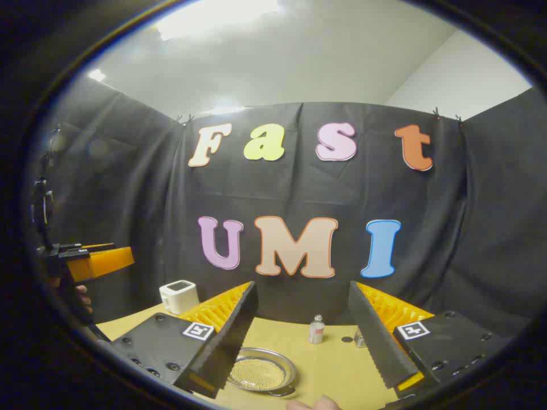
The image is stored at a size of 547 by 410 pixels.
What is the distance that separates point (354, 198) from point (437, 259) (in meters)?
0.540

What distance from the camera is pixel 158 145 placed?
3.278ft

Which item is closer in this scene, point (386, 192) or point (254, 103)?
point (386, 192)

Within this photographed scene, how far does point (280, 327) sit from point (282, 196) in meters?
0.730

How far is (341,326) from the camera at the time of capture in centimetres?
68.3

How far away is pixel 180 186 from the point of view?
0.980m

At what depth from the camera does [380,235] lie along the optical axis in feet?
2.149

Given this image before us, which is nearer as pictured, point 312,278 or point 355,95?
point 312,278

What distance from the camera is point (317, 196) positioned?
0.757 metres

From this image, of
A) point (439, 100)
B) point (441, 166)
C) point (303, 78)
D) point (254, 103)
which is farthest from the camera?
point (254, 103)

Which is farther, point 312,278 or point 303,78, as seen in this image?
point 303,78

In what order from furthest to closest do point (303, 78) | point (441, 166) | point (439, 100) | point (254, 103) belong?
point (254, 103) → point (303, 78) → point (439, 100) → point (441, 166)

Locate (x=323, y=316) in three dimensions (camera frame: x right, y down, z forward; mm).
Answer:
(215, 609, 692)

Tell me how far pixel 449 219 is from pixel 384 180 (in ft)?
1.336

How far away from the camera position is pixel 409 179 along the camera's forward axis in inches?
25.16

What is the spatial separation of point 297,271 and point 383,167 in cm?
65.8

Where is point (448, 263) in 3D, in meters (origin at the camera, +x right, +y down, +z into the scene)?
(0.808, 0.317, 0.517)

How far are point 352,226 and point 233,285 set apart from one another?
2.158 ft

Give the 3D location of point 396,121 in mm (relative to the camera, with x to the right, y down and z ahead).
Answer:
(601, -502, 683)

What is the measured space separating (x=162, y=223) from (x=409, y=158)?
56.98 inches

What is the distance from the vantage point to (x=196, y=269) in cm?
89.4

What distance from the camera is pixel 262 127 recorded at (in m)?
0.881

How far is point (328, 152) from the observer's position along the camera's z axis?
0.771 metres
